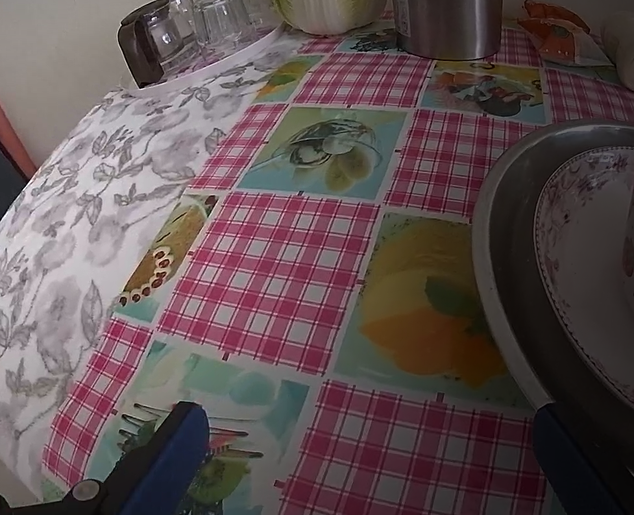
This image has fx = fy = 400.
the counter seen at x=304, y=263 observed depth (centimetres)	25
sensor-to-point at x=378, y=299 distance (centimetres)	22
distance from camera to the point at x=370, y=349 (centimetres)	21
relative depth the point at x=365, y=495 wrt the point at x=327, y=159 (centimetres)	-15
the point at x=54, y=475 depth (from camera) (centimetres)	19
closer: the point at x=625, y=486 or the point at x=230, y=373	point at x=625, y=486
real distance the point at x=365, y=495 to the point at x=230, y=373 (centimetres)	10
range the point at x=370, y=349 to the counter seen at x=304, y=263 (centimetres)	7
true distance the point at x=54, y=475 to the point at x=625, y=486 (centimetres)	30
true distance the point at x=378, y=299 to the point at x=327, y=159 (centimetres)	14
